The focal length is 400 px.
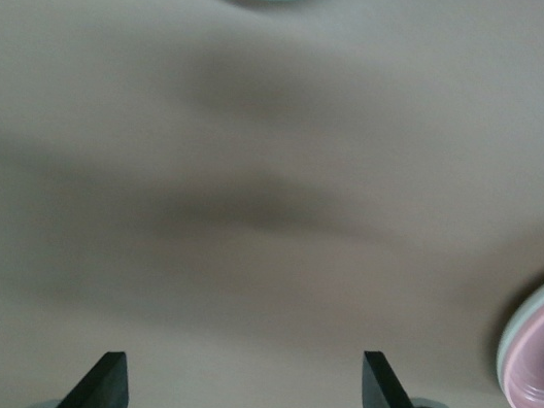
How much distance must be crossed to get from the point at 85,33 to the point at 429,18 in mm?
211

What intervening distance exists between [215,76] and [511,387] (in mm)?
359

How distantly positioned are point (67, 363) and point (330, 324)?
240 mm

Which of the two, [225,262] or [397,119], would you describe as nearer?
[397,119]

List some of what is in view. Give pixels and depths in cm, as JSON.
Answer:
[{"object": "beige plate", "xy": [516, 334], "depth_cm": 32.5}]

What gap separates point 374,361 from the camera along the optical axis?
0.137m

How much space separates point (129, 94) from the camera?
259 millimetres

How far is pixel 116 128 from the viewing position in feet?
0.876

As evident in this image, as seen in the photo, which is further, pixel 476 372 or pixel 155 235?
pixel 476 372

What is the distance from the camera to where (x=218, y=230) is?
304 millimetres

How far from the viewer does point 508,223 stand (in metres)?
0.311

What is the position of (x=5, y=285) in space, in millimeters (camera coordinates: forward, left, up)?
(317, 215, -66)

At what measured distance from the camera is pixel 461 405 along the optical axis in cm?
40.3

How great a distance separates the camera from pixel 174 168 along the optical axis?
28.1cm

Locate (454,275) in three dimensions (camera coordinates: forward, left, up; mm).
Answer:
(331, -152, -60)

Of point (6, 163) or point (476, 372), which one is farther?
point (476, 372)

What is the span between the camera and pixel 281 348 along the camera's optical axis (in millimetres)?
359

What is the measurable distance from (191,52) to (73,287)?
0.209 meters
